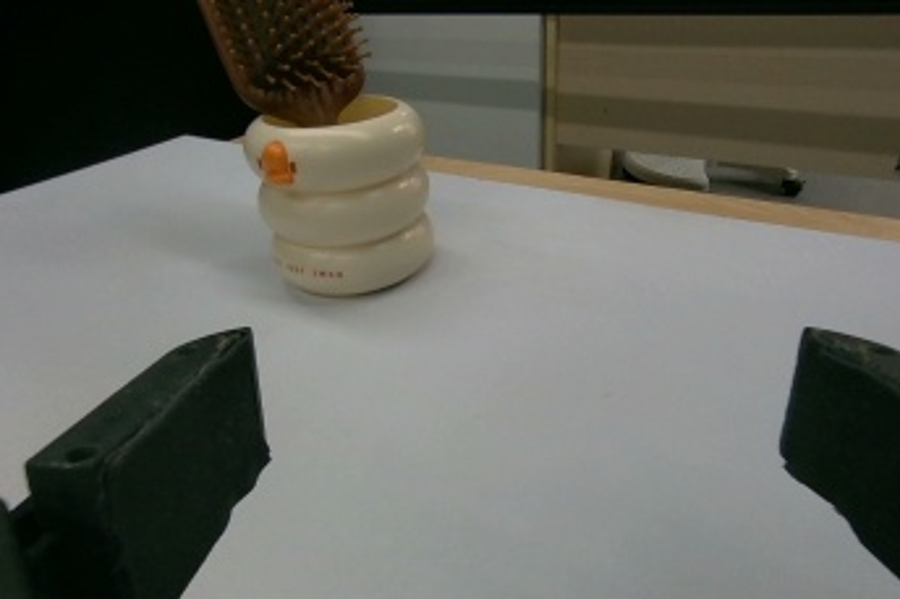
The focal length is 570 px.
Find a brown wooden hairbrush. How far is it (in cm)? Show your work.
Location: (283, 53)
Opposite edges: (223, 64), (362, 64)
Size in pixels = 362 - 223 = 139 px
Actual size ≈ 7.7 cm
Depth = focal length × actual size / size in pixels = 570 × 7.7 / 139 = 31.6 cm
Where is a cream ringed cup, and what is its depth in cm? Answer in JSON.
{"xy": [341, 200], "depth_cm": 30.8}
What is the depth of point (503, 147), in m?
1.604
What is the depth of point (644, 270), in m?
0.351
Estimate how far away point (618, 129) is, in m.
1.460
